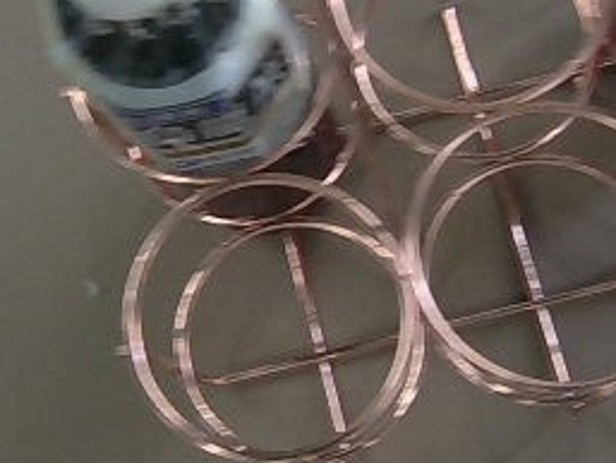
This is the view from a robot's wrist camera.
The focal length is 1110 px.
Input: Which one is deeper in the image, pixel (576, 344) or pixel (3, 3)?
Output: Pixel (3, 3)
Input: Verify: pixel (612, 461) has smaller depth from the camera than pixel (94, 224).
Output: Yes
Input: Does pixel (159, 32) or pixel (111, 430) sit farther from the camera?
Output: Pixel (111, 430)
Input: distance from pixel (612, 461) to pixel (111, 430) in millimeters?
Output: 201 mm
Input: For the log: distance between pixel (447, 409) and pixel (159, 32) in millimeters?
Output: 208 mm
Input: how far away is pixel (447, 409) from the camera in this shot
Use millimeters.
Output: 438 mm
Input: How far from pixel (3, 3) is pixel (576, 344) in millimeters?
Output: 307 mm
